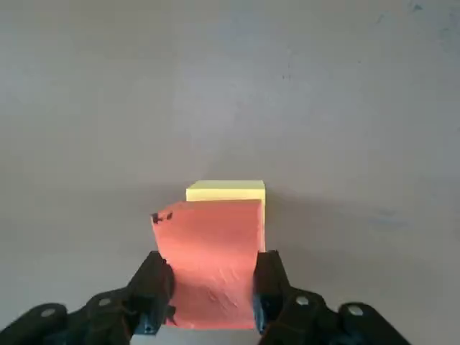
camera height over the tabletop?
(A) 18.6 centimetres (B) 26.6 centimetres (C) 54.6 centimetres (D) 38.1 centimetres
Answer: B
